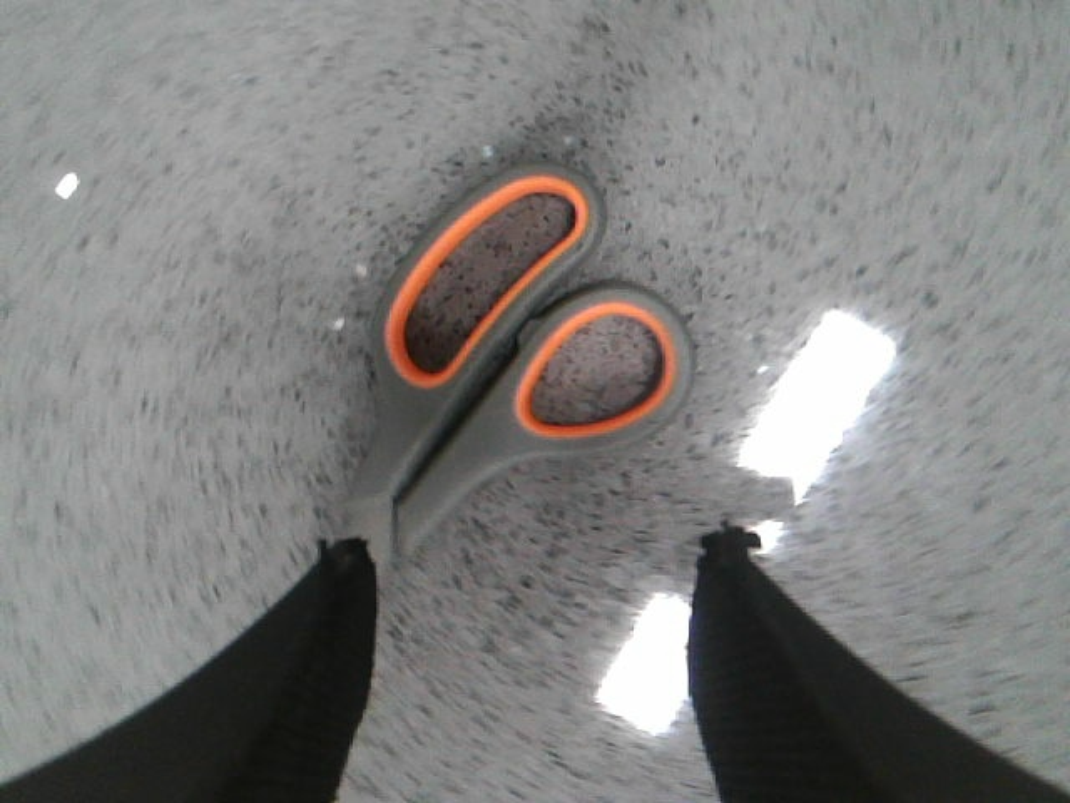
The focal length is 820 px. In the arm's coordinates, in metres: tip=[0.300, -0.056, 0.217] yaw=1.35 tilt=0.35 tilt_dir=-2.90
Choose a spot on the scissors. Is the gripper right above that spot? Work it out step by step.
Scissors: at (458, 422)
Spot straight below the gripper: (588, 473)
Error right in the picture ≈ -0.035 m
Error up in the picture ≈ 0.013 m
Picture right, in the arm's axes = (cos(yaw), sin(yaw)) = (cos(1.35), sin(1.35)) = (0.219, 0.976)
Picture up, in the arm's axes = (-sin(yaw), cos(yaw)) = (-0.976, 0.219)
Move = error right * picture right + error up * picture up = -0.035 * (0.219, 0.976) + 0.013 * (-0.976, 0.219) = (-0.020, -0.031) m
Goal = tip + move = (0.300, -0.056) + (-0.020, -0.031) = (0.280, -0.087) m
Distance to move = sqrt((-0.020)^2 + (-0.031)^2) = 0.037 m
Lined up (within 0.02 m)? 0.037 >= 0.02, so no
